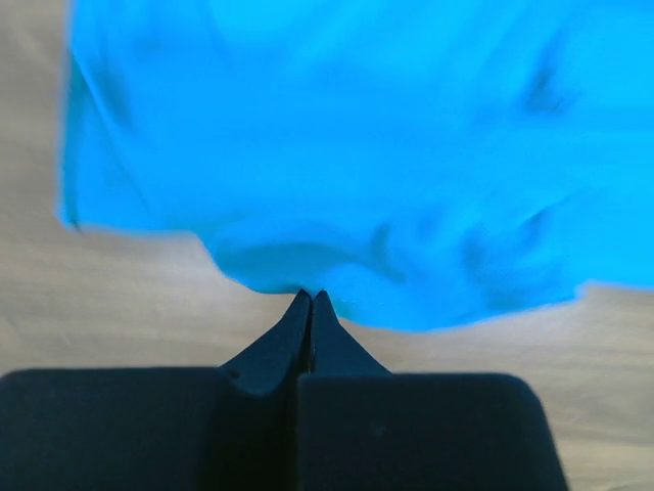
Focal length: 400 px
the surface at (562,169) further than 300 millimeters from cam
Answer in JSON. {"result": false}
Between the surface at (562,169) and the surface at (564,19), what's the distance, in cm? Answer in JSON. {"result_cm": 6.3}
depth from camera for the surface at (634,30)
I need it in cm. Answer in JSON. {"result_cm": 16.9}
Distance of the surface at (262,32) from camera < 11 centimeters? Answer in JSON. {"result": false}
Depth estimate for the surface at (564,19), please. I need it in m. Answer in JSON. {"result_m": 0.166}
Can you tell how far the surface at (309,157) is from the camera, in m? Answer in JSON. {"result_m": 0.183}
